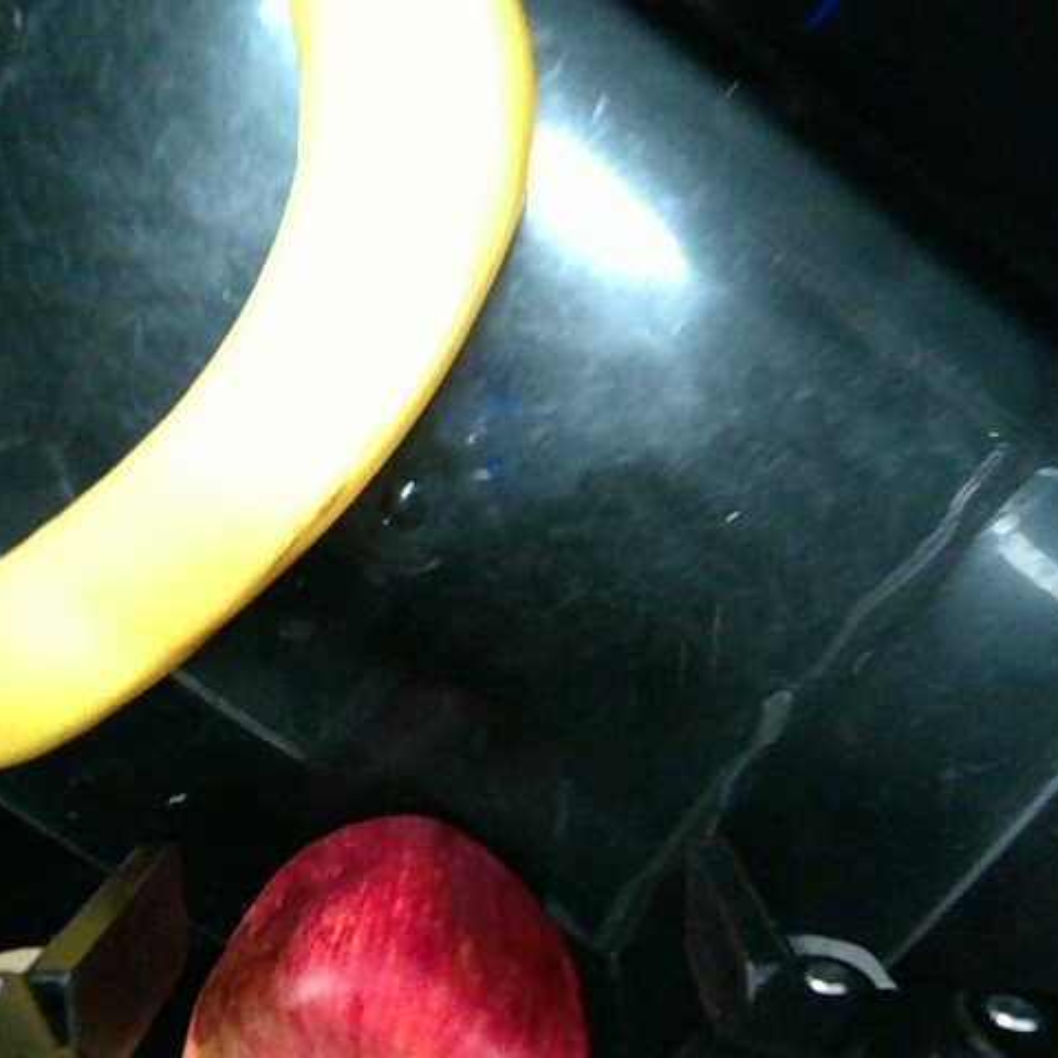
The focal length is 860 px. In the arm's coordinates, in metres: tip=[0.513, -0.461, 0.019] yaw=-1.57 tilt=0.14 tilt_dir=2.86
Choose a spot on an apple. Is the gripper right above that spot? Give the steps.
Apple: at (389, 944)
Where the gripper would land: (440, 861)
Gap right in the image ≈ -0.006 m
Gap up in the image ≈ 0.003 m
Image right, in the arm's axes = (cos(yaw), sin(yaw)) = (cos(-1.57), sin(-1.57)) = (0.001, -1.000)
Image up, in the arm's axes = (-sin(yaw), cos(yaw)) = (1.000, 0.001)
Move = gap right · image right + gap up · image up = -0.006 · (0.001, -1.000) + 0.003 · (1.000, 0.001) = (0.003, 0.006) m
Goal = tip + move = (0.513, -0.461) + (0.003, 0.006) = (0.516, -0.455) m
Length of the move = √(0.003² + 0.006²) = 0.007 m
Lined up (within 0.02 m)? 0.007 < 0.02, so yes
